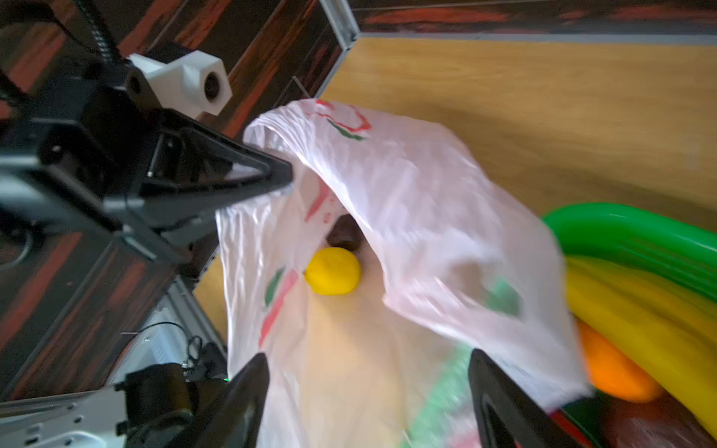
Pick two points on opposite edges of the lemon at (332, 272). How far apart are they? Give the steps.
Actual size ≈ 6.5 cm
Opposite edges: (332, 247), (332, 294)
Size in pixels = 294 - 247 = 47 px
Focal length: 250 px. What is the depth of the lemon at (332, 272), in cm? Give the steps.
Depth = focal length · actual size / size in pixels = 250 · 6.5 / 47 = 34.6 cm
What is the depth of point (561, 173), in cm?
33.0
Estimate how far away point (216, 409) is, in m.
0.067
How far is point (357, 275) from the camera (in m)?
0.381
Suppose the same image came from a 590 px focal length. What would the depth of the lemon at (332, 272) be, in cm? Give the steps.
Depth = focal length · actual size / size in pixels = 590 · 6.5 / 47 = 81.6 cm
